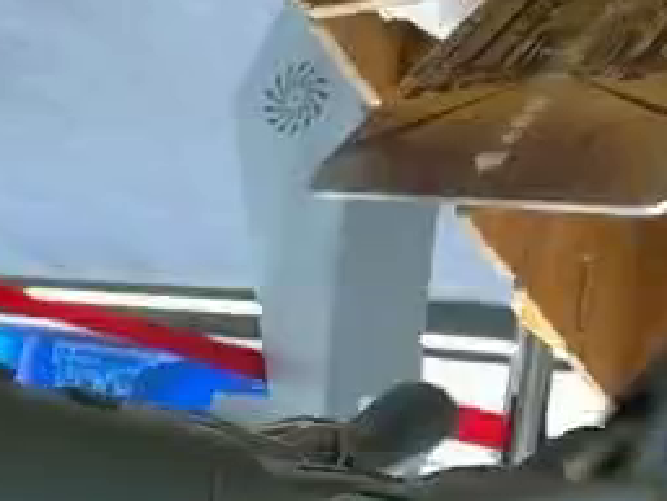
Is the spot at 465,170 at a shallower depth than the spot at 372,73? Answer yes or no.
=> Yes
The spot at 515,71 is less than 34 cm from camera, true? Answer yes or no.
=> Yes
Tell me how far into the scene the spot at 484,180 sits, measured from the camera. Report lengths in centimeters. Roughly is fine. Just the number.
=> 12
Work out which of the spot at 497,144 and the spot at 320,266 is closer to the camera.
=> spot at 497,144
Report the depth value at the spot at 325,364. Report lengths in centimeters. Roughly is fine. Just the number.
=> 124
